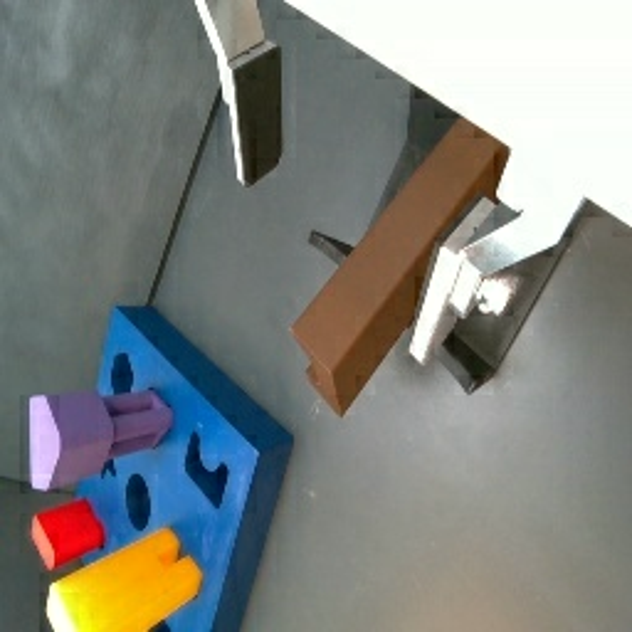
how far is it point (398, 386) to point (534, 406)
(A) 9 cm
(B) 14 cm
(A) 9 cm
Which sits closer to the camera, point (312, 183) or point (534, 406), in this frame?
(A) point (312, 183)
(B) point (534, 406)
(B) point (534, 406)
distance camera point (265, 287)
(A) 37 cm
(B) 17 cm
(A) 37 cm
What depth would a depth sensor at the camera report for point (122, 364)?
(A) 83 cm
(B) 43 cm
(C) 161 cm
(B) 43 cm
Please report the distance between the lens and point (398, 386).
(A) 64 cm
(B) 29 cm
(B) 29 cm
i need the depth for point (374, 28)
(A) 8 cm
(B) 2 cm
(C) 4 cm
(A) 8 cm
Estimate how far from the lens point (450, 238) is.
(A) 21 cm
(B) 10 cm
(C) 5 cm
(B) 10 cm
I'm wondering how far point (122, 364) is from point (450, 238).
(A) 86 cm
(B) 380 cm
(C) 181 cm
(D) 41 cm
(D) 41 cm
